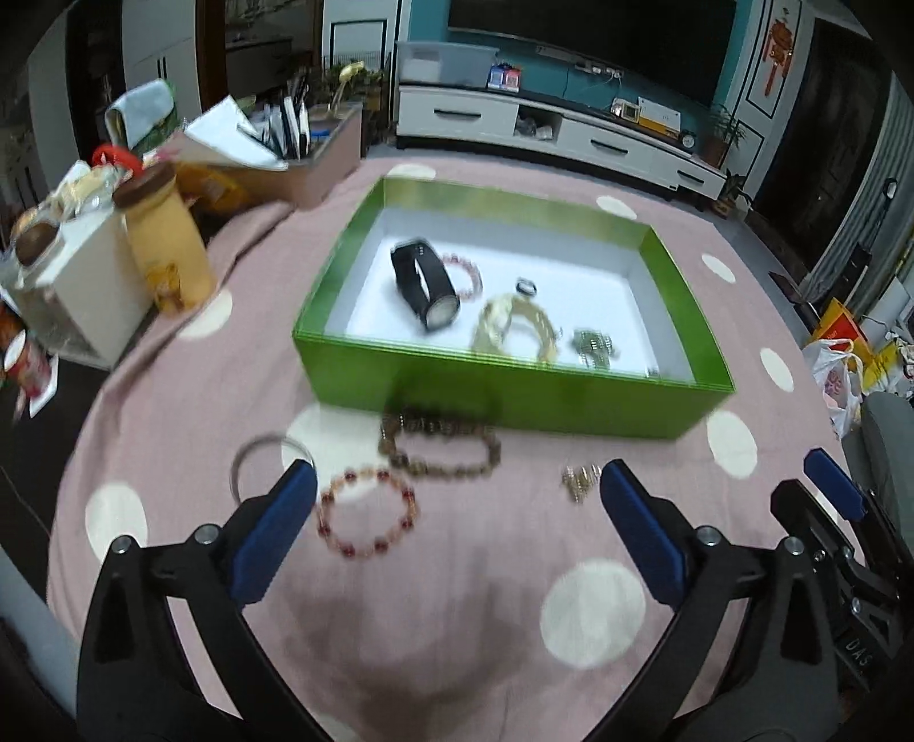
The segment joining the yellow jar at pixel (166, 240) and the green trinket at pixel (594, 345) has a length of 37.4 cm.
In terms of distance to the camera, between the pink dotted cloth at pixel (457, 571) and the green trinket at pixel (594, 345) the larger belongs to the green trinket.
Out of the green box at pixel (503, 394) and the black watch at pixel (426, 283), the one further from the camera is the black watch.
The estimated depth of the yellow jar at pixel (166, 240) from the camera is 20.5 cm.
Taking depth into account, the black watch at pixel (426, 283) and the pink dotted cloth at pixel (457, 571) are 19.1 cm apart.
